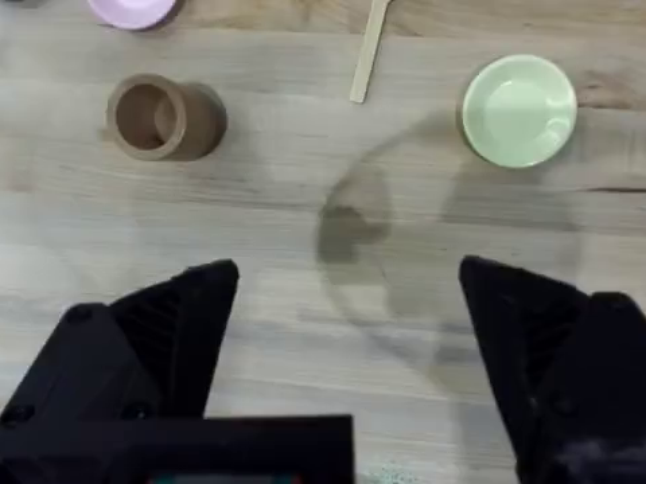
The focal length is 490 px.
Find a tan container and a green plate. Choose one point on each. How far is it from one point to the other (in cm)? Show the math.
Tan container: pixel (155, 106), depth: about 37.0 cm
Green plate: pixel (520, 106), depth: about 35.6 cm
Difference in the image plane: about 26.9 cm
Depth difference = 37.0 - 35.6 = 1.4 cm
Total distance = sqrt(difference in the image plane^2 + depth difference^2) = sqrt(26.9^2 + 1.4^2) = 26.9 cm
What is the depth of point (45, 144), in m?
0.404
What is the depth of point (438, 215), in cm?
38.0
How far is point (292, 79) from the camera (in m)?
0.376
